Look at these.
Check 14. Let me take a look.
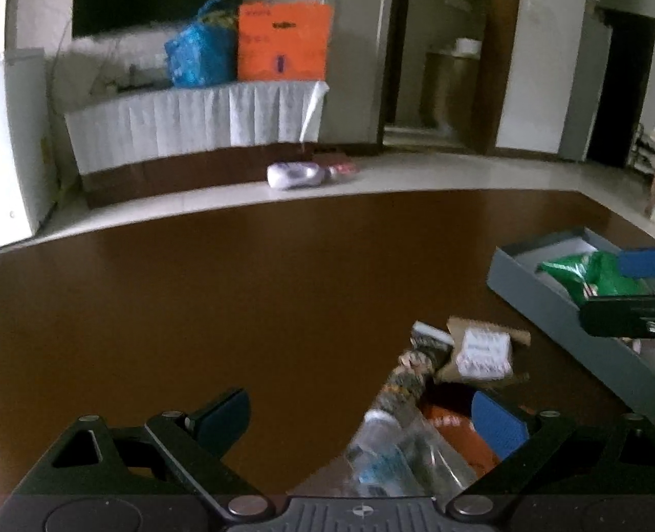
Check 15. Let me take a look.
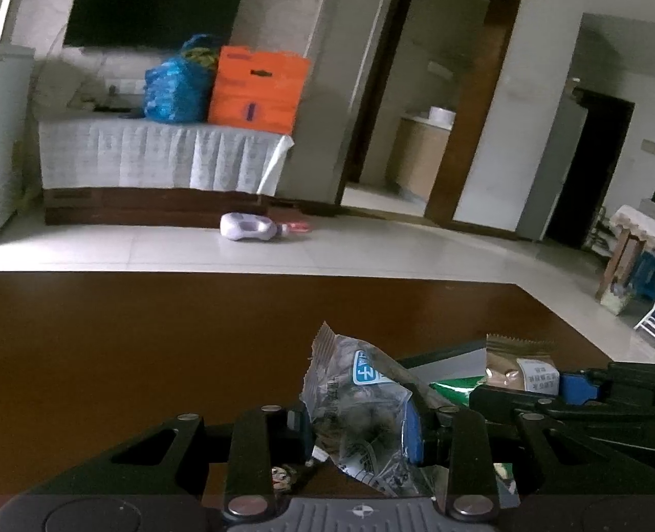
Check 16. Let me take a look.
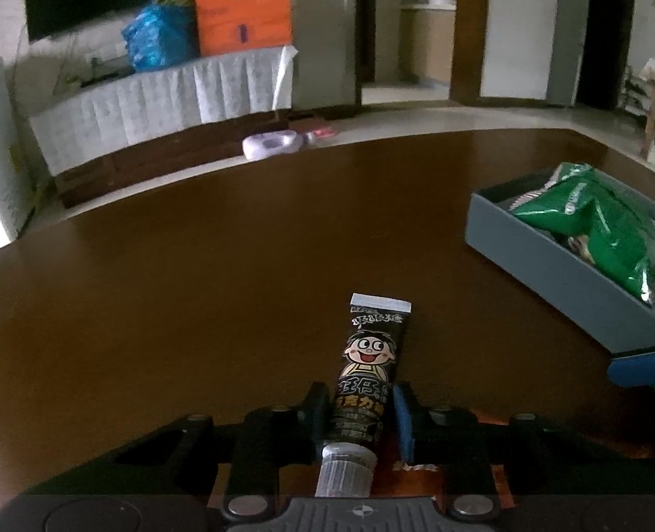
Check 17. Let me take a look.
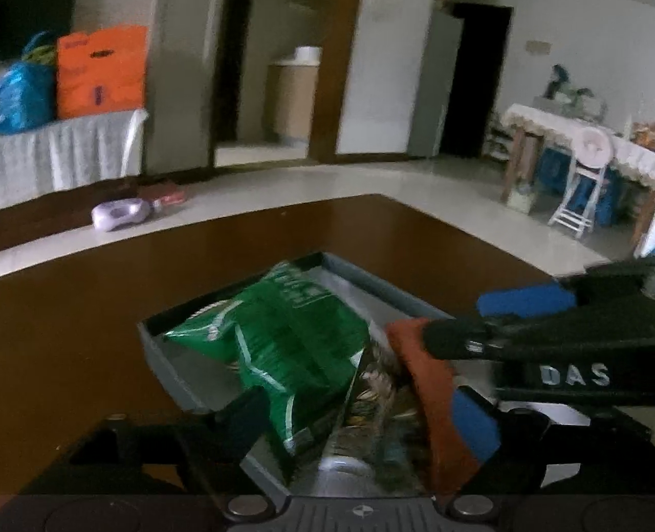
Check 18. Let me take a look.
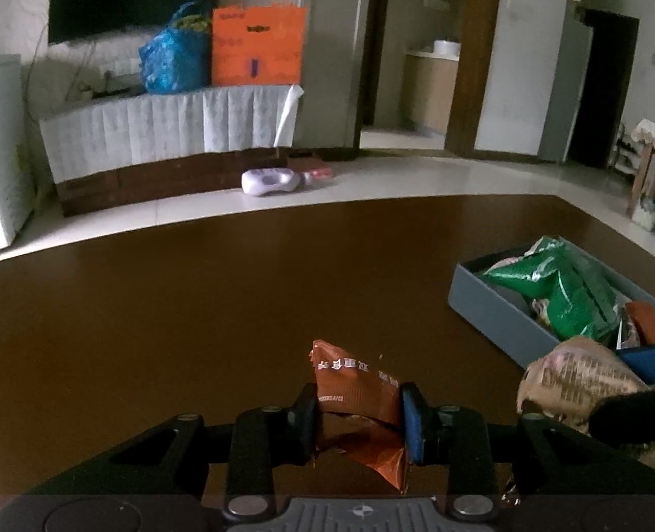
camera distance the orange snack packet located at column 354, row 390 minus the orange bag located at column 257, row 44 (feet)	-5
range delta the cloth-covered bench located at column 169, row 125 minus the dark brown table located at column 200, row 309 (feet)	4
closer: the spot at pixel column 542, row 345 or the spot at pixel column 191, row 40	spot at pixel column 542, row 345
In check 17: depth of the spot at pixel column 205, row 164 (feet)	8
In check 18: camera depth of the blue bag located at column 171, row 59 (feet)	5
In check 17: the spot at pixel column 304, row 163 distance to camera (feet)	11
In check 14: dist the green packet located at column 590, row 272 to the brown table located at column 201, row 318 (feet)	1
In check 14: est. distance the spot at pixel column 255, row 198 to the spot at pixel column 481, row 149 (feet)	8
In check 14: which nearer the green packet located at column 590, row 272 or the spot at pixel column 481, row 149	green packet located at column 590, row 272
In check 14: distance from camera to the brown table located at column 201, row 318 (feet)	1
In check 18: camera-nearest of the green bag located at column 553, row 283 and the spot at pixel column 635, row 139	green bag located at column 553, row 283
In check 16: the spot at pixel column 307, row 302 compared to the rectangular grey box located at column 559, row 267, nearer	rectangular grey box located at column 559, row 267
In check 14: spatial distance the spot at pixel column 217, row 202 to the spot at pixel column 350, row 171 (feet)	3
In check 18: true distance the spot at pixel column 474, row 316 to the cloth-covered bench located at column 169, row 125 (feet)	6
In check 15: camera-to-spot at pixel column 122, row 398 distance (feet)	1
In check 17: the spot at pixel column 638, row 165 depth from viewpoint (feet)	7
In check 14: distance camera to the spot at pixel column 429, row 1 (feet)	11
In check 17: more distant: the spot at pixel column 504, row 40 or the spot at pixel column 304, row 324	spot at pixel column 504, row 40
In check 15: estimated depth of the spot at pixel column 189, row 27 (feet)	6
